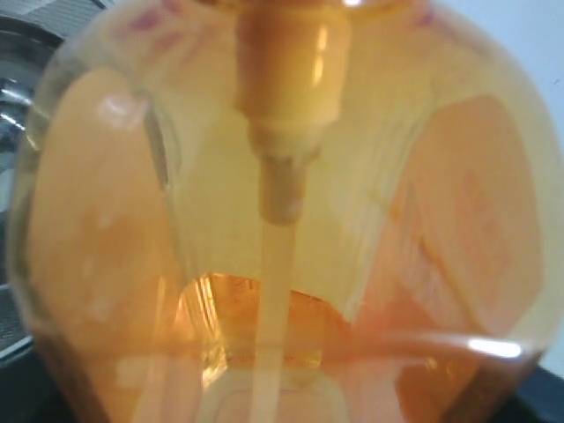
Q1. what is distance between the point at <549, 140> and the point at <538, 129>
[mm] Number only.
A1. 12

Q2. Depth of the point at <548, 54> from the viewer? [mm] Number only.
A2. 306

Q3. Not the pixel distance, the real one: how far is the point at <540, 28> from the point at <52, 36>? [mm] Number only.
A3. 303

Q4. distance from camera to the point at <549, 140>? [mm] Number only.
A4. 331

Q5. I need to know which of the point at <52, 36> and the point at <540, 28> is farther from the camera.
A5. point at <540, 28>

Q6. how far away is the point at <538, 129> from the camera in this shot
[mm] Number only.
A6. 331

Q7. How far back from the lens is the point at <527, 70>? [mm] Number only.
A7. 320

